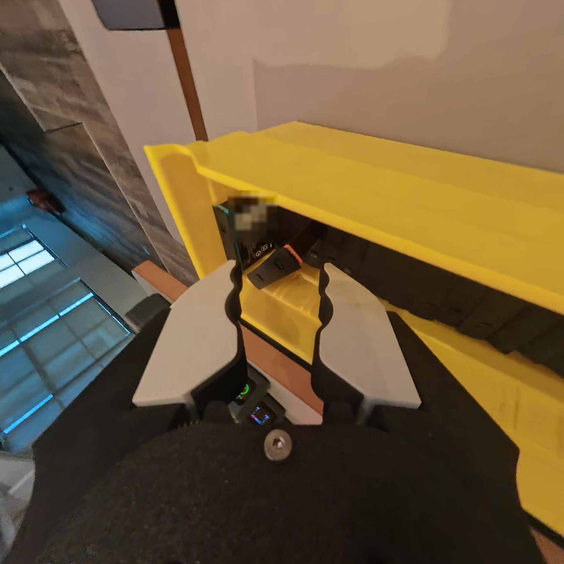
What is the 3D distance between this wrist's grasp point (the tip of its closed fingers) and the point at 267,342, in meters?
0.197

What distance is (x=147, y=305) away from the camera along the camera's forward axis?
36.3 cm

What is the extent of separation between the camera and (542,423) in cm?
11.7

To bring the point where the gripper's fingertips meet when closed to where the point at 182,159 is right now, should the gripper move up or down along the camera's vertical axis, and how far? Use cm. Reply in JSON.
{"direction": "up", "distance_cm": 5.0}

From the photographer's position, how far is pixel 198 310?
0.296ft

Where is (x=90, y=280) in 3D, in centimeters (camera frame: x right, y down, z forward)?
(-385.9, -3.2, 475.7)

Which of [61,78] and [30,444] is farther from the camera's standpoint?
[30,444]

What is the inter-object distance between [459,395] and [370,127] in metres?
0.142

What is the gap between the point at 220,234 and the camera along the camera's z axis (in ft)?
0.515

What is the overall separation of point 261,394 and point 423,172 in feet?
0.886

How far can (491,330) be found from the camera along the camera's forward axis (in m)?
0.127

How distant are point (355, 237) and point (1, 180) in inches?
280.51

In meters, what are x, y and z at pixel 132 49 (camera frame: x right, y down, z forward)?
(-0.134, -0.209, 0.213)

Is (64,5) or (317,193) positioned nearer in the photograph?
(317,193)

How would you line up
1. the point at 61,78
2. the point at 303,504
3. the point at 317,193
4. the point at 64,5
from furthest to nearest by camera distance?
the point at 61,78 → the point at 64,5 → the point at 317,193 → the point at 303,504

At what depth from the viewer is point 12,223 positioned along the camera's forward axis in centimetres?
494.8

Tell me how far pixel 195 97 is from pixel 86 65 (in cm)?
197.5

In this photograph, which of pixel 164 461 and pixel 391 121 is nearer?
pixel 164 461

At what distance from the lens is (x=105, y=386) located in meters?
0.063

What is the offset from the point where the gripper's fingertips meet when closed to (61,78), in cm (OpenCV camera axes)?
(-157.3, -144.5, 154.6)

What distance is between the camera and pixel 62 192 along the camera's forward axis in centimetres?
407.0

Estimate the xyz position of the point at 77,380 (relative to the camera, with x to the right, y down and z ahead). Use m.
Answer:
(-3.212, 1.552, 3.714)

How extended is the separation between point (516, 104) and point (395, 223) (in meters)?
0.097

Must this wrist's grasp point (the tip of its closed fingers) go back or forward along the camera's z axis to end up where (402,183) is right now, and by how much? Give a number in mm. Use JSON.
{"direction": "back", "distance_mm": 56}

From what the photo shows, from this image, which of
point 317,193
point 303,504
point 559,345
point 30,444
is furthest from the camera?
point 30,444

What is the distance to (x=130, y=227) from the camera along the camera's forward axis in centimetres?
302.0

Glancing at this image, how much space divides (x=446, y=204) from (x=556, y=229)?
28 mm
